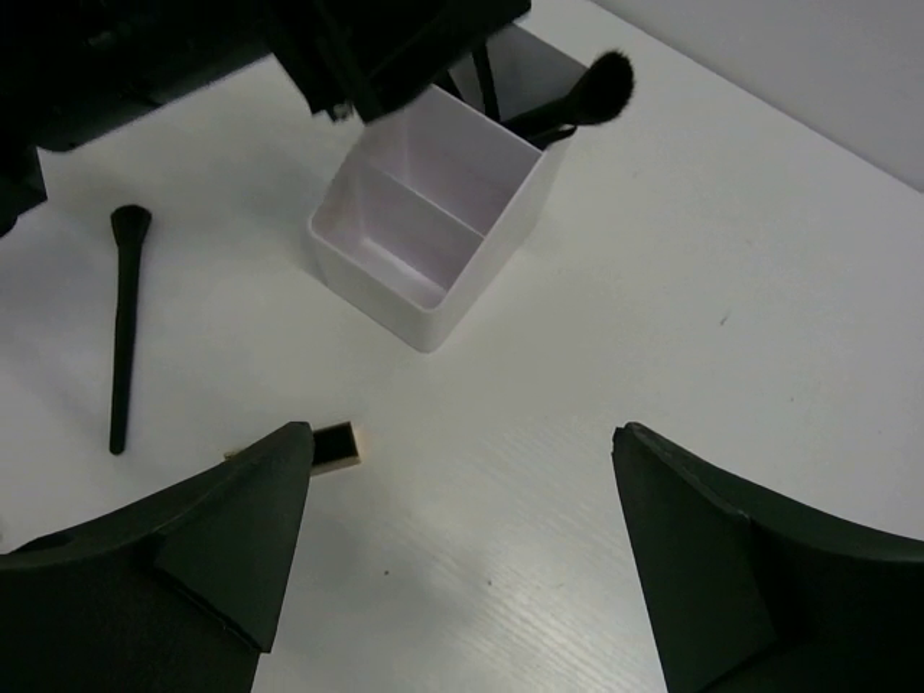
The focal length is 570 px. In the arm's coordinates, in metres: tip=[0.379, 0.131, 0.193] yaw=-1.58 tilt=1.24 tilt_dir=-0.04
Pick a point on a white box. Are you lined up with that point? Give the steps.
White box: pixel (472, 172)
Where the gripper would land if it went straight down: (436, 519)
Gap right in the image ≈ 0.017 m
Gap up in the image ≈ 0.200 m
Image right, in the arm's axes = (cos(yaw), sin(yaw)) = (cos(-1.58), sin(-1.58)) = (-0.009, -1.000)
Image up, in the arm's axes = (-sin(yaw), cos(yaw)) = (1.000, -0.009)
Move = gap right · image right + gap up · image up = 0.017 · (-0.009, -1.000) + 0.200 · (1.000, -0.009) = (0.200, -0.019) m
Goal = tip + move = (0.379, 0.131) + (0.200, -0.019) = (0.579, 0.112) m
Distance to move = √(0.200² + (-0.019)²) = 0.201 m
Lined up (within 0.02 m)? 0.201 ≥ 0.02, so no
